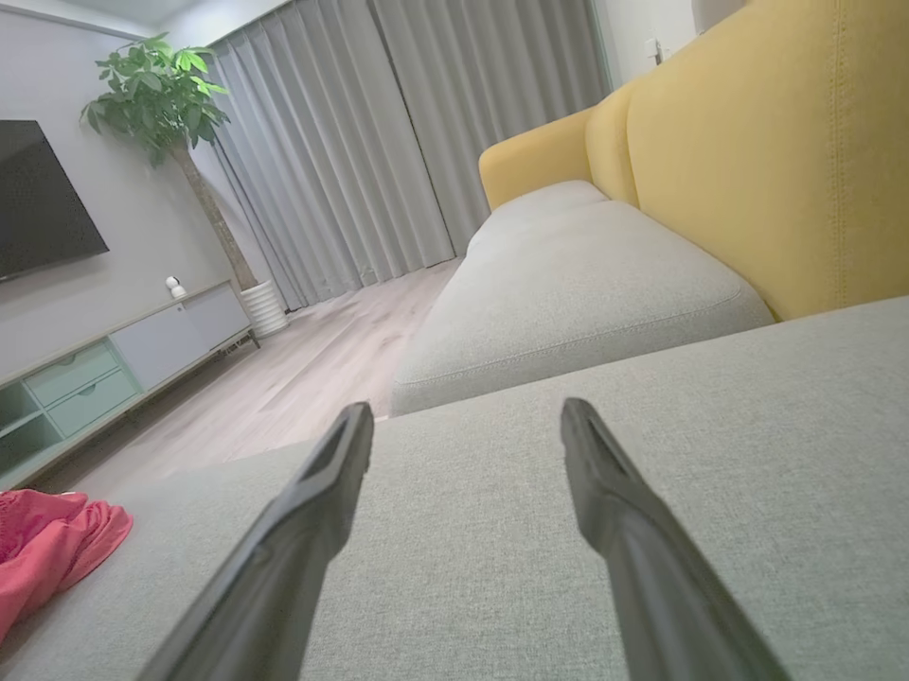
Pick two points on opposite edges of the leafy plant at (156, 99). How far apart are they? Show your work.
Physical size ≈ 77.5 cm
Edge pixels: (91, 127), (208, 78)
Apparent size = √((208 − 91)² + (127 − 78)²) = 127 px
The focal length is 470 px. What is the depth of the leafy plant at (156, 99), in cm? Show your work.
Depth = focal length × physical size ÷ apparent size = 470 × 77.5 ÷ 127 = 286.8 cm
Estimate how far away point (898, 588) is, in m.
0.180
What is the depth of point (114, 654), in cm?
30.6
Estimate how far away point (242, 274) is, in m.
3.464
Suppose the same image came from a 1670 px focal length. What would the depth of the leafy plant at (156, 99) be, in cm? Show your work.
Depth = focal length × physical size ÷ apparent size = 1670 × 77.5 ÷ 127 = 1019.1 cm
